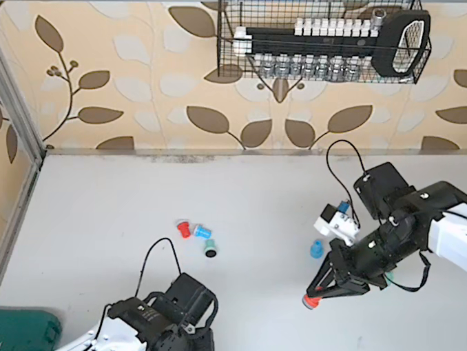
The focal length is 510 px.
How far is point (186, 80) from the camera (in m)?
1.102
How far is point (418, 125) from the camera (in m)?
1.201
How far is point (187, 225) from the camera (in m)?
1.084
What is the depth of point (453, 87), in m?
1.118
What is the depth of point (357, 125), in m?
1.210
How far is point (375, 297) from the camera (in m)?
0.774
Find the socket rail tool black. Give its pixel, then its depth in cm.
(398, 41), 84.5 cm
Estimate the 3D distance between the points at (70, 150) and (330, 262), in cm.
77.3
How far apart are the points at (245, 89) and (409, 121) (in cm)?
39.5
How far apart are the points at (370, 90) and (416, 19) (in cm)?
31.1
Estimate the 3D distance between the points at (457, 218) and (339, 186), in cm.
25.2
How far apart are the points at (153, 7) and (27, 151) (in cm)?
50.1
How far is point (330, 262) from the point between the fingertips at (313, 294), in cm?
6.9
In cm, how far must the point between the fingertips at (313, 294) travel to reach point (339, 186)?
17.8
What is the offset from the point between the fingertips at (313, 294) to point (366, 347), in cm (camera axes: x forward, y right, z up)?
11.6, 11.1, -11.7
